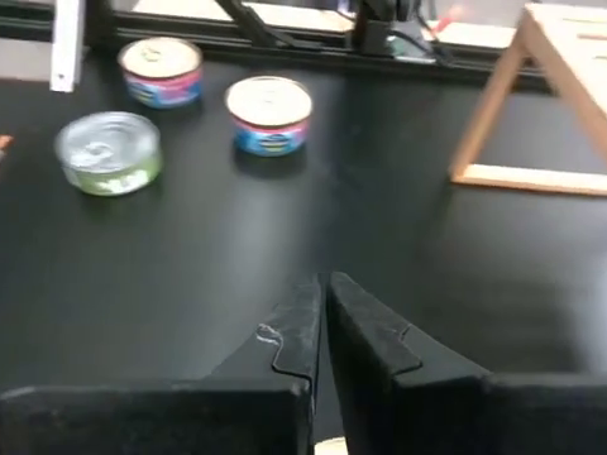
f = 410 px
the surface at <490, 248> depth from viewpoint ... 37.6 cm.
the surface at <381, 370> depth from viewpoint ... 6.2 cm.
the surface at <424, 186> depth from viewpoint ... 42.0 cm.
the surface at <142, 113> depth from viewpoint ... 45.6 cm.
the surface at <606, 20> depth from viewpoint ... 29.3 cm.
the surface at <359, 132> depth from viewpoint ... 46.8 cm.
